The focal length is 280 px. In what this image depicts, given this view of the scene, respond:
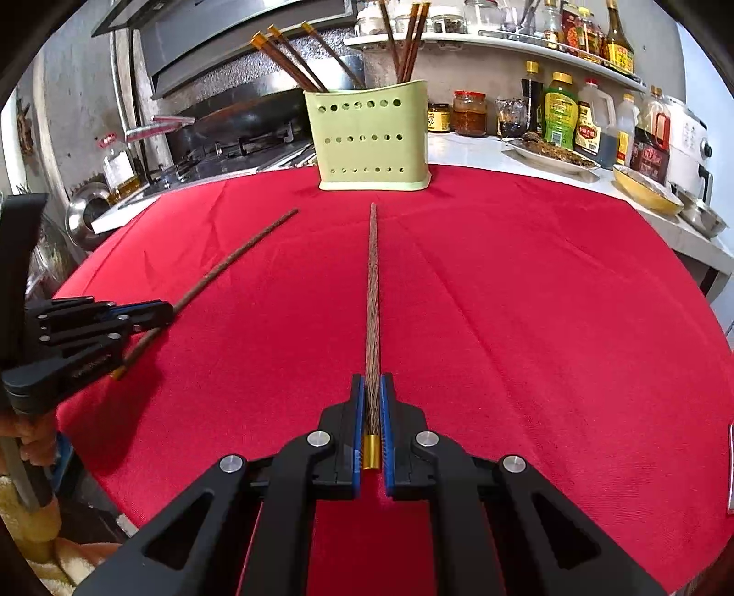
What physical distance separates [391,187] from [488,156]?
0.29 metres

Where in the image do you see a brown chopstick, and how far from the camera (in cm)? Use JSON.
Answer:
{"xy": [372, 294], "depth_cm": 17.9}

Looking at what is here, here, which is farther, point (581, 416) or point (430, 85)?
point (430, 85)

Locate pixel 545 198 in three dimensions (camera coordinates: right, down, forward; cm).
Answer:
(22.3, -14.7, 28.9)

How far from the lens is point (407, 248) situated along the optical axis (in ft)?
0.73

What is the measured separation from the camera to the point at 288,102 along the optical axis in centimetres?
51.8

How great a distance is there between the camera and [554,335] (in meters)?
0.15

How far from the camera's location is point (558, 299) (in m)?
0.17

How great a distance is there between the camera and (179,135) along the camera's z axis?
0.84 meters

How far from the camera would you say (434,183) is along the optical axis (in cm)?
32.5

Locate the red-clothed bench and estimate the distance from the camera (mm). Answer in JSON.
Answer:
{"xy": [527, 321], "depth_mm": 156}

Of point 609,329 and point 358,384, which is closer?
point 358,384

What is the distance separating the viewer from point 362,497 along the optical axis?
10.0 cm

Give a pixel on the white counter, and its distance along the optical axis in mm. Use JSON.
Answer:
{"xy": [477, 147], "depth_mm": 517}

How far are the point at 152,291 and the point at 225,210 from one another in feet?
0.56

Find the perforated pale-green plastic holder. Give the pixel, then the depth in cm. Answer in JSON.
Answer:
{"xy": [372, 138], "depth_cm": 27.9}

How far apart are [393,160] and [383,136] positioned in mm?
32

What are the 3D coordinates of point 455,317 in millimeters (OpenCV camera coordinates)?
(51, 3, 165)

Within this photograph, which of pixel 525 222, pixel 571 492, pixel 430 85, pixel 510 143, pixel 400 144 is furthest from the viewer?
pixel 430 85

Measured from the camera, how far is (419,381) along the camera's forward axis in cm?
13.7

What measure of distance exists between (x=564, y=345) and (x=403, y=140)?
0.26 meters
